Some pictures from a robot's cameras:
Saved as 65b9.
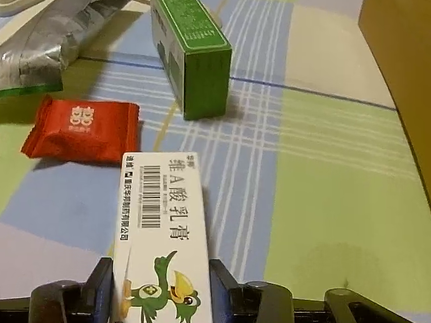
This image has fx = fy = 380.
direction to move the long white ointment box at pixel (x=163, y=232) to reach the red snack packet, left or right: left
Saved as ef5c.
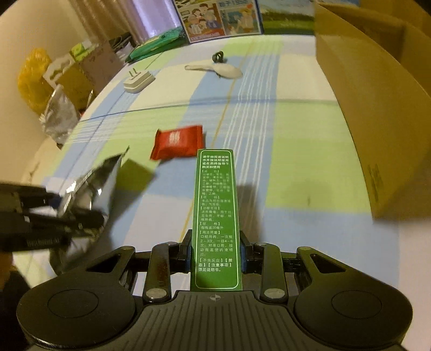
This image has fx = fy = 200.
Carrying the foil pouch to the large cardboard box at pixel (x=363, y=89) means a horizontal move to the right in the frame.
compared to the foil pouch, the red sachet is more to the right in this shot.
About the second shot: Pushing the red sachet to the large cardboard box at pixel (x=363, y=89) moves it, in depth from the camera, closer
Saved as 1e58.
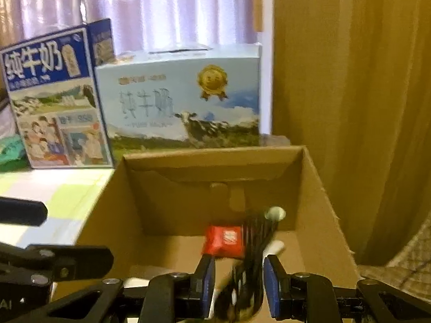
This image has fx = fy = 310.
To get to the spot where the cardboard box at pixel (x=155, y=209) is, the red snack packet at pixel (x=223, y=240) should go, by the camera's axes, 3 inches to the left, 1 inch up and 0 inches forward.
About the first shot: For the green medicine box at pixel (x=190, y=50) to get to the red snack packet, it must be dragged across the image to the left.
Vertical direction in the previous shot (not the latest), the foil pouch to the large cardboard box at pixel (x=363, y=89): up.
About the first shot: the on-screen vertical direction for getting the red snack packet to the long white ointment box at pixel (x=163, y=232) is down
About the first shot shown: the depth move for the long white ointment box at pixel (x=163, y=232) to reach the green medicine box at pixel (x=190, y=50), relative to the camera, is farther
